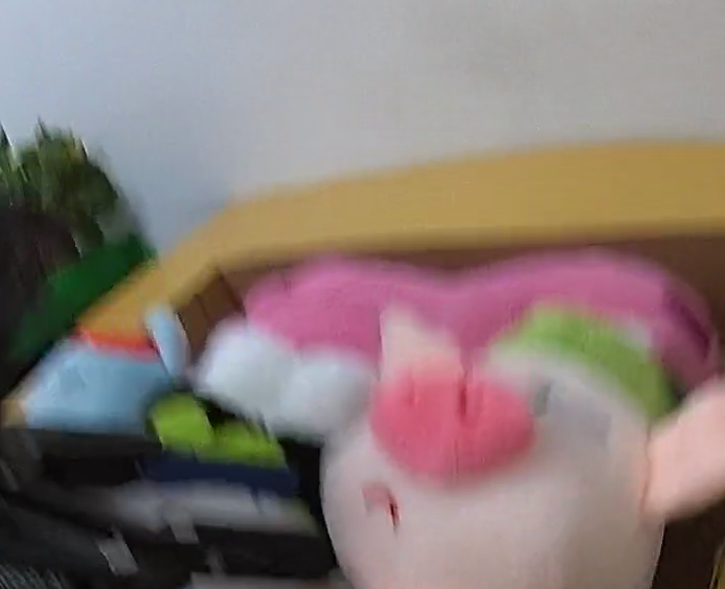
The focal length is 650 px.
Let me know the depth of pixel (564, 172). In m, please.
Roughly 0.710 meters.
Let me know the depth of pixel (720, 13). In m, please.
Roughly 0.602 meters.
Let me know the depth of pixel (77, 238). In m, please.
Roughly 1.303 meters.
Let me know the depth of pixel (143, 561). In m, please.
Roughly 0.117 meters.
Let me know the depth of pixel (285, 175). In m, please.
Roughly 1.096 meters.
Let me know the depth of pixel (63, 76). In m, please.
Roughly 1.235 meters.
